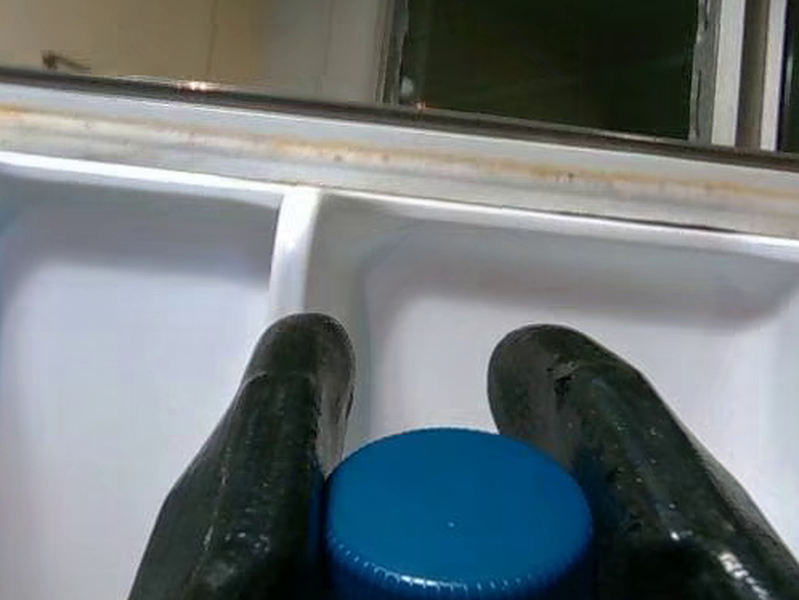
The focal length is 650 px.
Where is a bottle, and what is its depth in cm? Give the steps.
Position in the image: (453, 554)
Edges: (326, 559), (591, 559)
Apparent size = 591 - 326 = 265 px
True size ≈ 2.5 cm
Depth = focal length × true size / apparent size = 650 × 2.5 / 265 = 6.1 cm
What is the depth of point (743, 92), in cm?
73.6
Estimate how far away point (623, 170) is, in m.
0.224
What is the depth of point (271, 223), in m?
0.208
